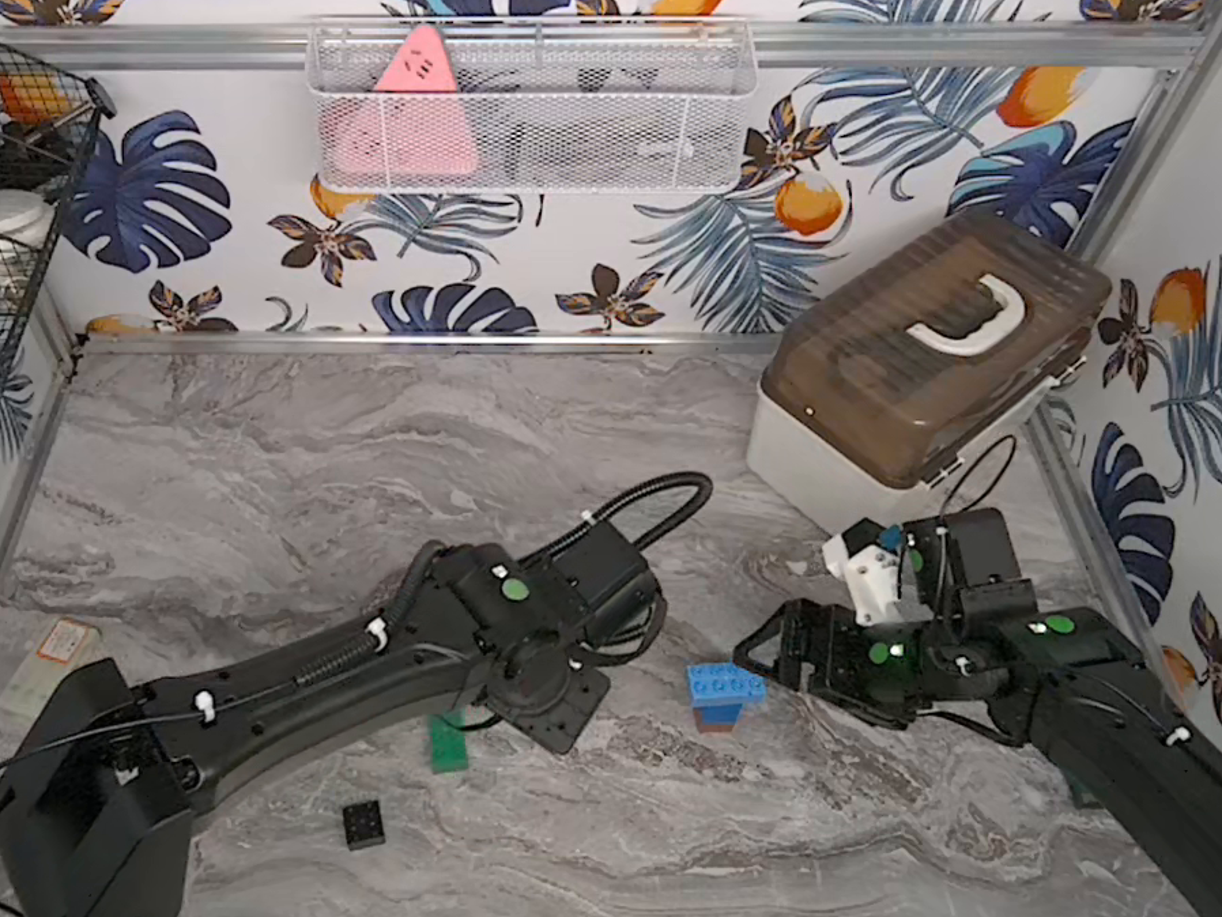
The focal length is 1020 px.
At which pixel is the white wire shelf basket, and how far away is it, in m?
(404, 105), 0.934 m
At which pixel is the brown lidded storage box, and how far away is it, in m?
(909, 351), 0.935 m
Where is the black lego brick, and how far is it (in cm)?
(362, 823), 85.5 cm
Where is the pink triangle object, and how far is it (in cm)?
(418, 110), 93.8 cm
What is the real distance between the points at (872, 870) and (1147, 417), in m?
0.568
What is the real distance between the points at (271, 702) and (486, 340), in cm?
85.0
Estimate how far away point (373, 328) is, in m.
1.275
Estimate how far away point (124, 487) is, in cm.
110.4
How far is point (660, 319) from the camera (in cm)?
126.9
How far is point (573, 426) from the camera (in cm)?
116.4
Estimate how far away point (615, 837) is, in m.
0.867
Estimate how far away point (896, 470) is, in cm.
94.1
